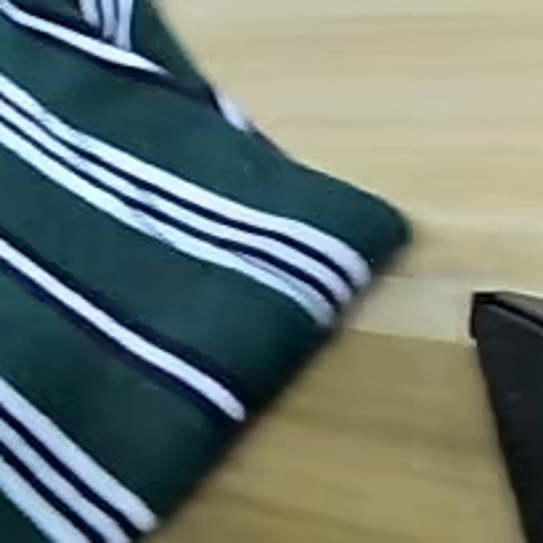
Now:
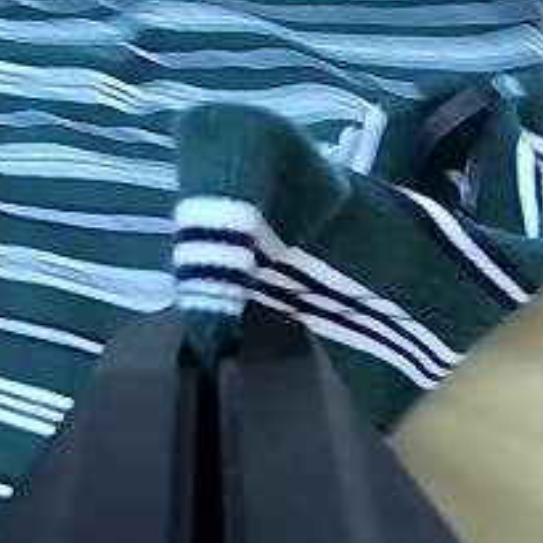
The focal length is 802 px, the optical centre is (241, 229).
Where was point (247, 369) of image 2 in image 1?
on the gripper
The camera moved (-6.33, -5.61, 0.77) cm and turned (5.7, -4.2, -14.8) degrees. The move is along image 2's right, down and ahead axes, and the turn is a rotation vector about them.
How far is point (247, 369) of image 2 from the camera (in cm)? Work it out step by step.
In image 1: it moves with the camera, so can't triangulate
Depth ≈ 7.6 cm
